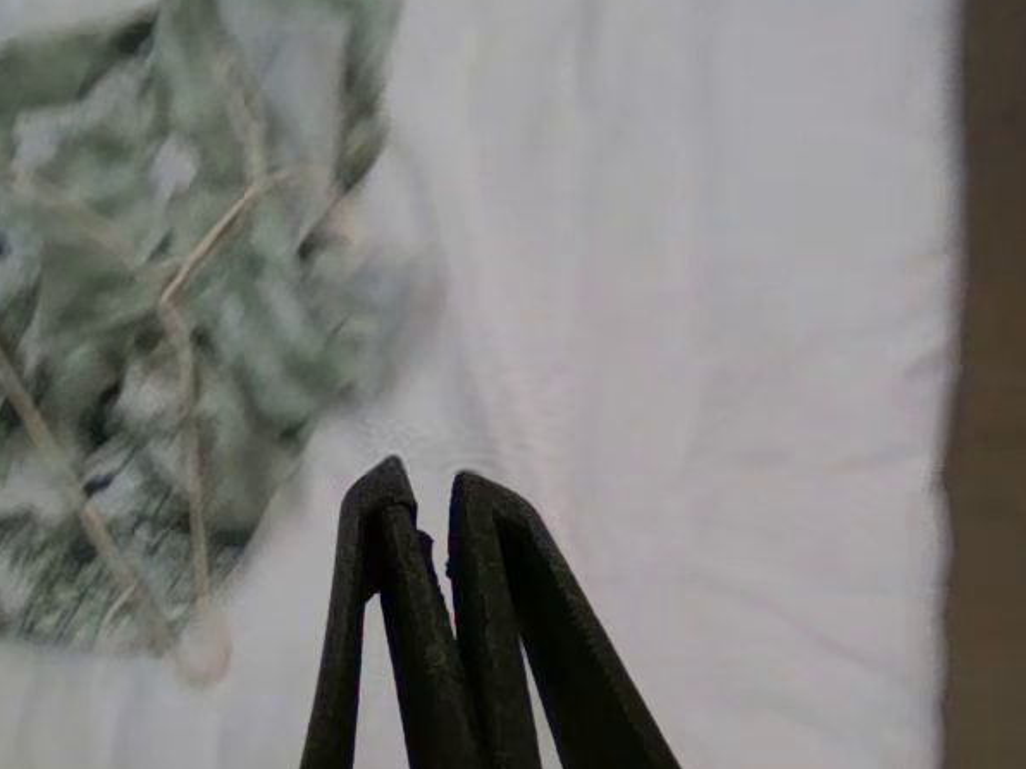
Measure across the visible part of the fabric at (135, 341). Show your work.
Physical size ≈ 38.3 cm
Opposite edges: (126, 19), (145, 646)
Apparent size = √((145 - 126)² + (646 - 19)²) = 627 px
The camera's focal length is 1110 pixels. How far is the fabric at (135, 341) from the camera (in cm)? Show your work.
Distance = focal length × physical size / apparent size = 1110 × 38.3 / 627 = 67.8 cm
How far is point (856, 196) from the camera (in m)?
0.601
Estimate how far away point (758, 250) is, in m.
0.605
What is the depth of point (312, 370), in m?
0.616
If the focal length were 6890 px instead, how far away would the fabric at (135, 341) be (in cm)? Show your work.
Distance = focal length × physical size / apparent size = 6890 × 38.3 / 627 = 420.9 cm
